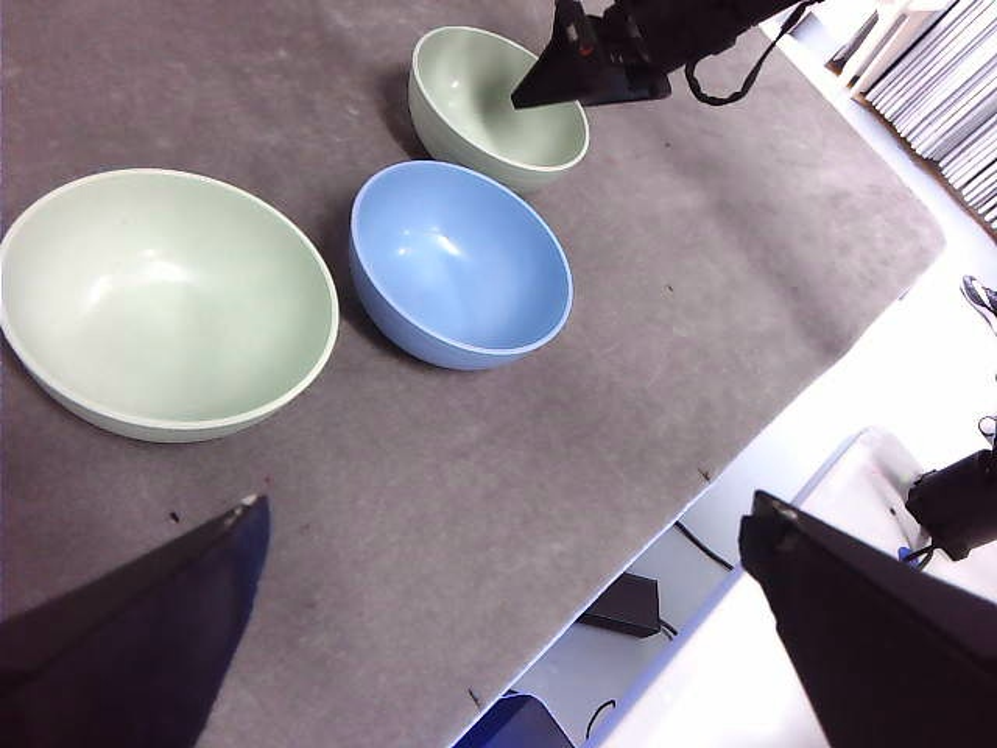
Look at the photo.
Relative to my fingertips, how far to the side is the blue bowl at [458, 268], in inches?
1.3 inches left.
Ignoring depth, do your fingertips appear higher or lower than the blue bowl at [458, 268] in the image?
Lower.
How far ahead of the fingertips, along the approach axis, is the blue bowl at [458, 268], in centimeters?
34.0 centimeters.
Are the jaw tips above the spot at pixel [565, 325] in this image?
No.
